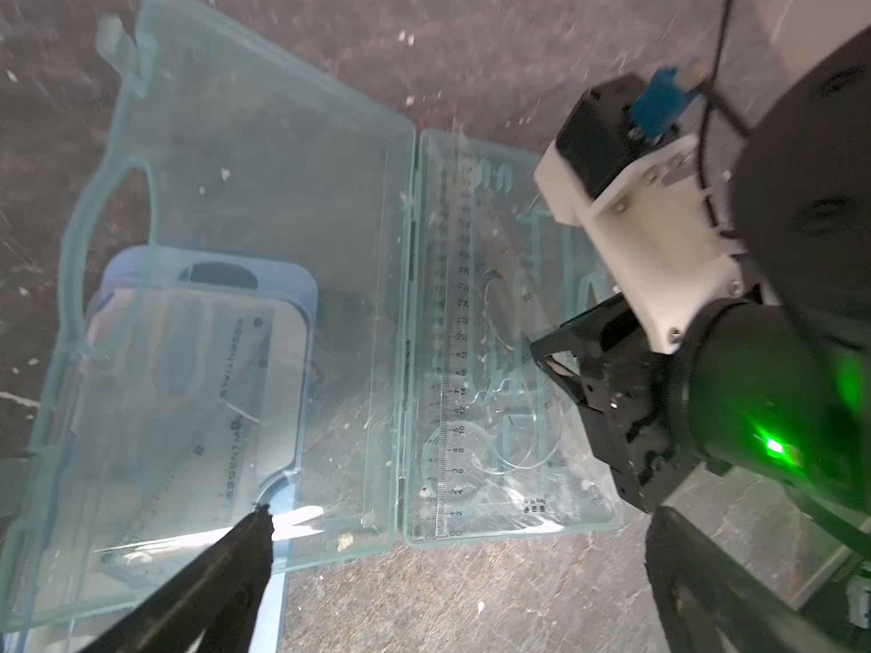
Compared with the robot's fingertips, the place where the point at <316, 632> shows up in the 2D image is lower.
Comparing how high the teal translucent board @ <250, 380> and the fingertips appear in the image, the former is higher.
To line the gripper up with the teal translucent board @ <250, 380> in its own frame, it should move 10.9 cm left and 2.8 cm down.
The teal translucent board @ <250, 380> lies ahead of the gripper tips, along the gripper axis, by 10.1 cm.
